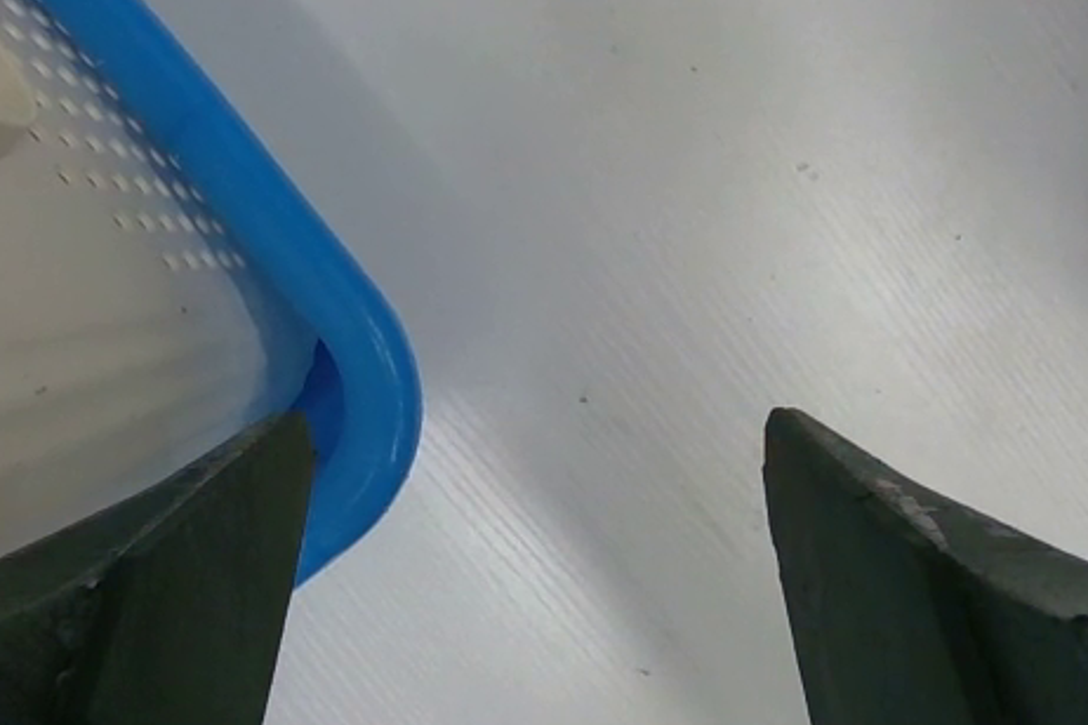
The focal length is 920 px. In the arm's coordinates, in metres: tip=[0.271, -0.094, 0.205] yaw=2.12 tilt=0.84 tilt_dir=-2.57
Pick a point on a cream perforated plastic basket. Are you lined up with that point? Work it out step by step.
Cream perforated plastic basket: at (57, 330)
Going straight down, the gripper lands at: (551, 338)
Gap right in the picture: about -0.079 m
Gap up in the picture: about 0.015 m
Picture right, in the arm's axes = (cos(yaw), sin(yaw)) = (cos(2.12), sin(2.12)) = (-0.522, 0.853)
Picture up, in the arm's axes = (-sin(yaw), cos(yaw)) = (-0.853, -0.522)
Move = gap right * picture right + gap up * picture up = -0.079 * (-0.522, 0.853) + 0.015 * (-0.853, -0.522) = (0.028, -0.075) m
Goal = tip + move = (0.271, -0.094) + (0.028, -0.075) = (0.299, -0.169) m
Distance to move = sqrt(0.028^2 + (-0.075)^2) = 0.080 m
Lined up (within 0.02 m)? 0.080 >= 0.02, so no
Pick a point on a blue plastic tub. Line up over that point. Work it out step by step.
Blue plastic tub: at (361, 396)
Going straight down, the gripper lands at: (551, 338)
Gap right in the picture: about -0.043 m
Gap up in the picture: about -0.005 m
Picture right, in the arm's axes = (cos(yaw), sin(yaw)) = (cos(2.12), sin(2.12)) = (-0.522, 0.853)
Picture up, in the arm's axes = (-sin(yaw), cos(yaw)) = (-0.853, -0.522)
Move = gap right * picture right + gap up * picture up = -0.043 * (-0.522, 0.853) + (-0.005) * (-0.853, -0.522) = (0.027, -0.034) m
Goal = tip + move = (0.271, -0.094) + (0.027, -0.034) = (0.298, -0.128) m
Distance to move = sqrt(0.027^2 + (-0.034)^2) = 0.043 m
Already lined up (within 0.02 m)? 0.043 >= 0.02, so no
